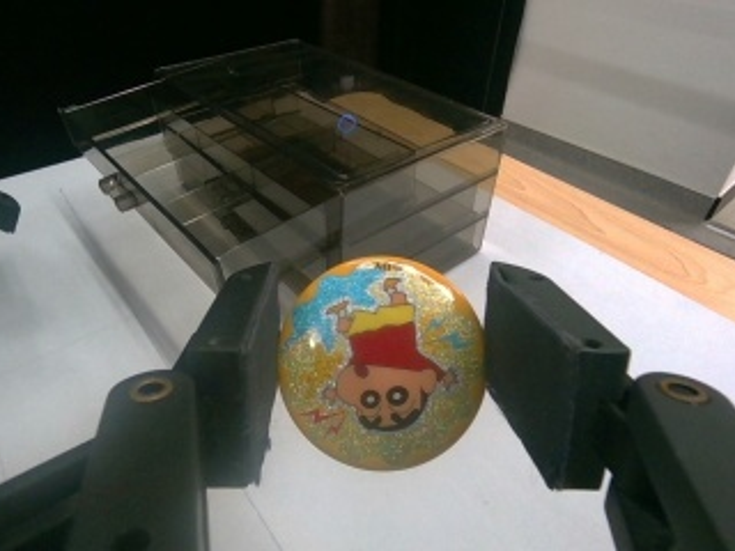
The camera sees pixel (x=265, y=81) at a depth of 419 millimetres.
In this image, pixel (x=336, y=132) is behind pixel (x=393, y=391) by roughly 326 millimetres.
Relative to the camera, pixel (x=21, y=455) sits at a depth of 244 millimetres.
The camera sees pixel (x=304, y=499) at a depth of 233 millimetres.
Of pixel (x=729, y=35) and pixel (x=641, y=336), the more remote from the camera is pixel (x=729, y=35).
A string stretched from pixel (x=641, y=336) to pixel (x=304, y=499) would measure 224 millimetres.
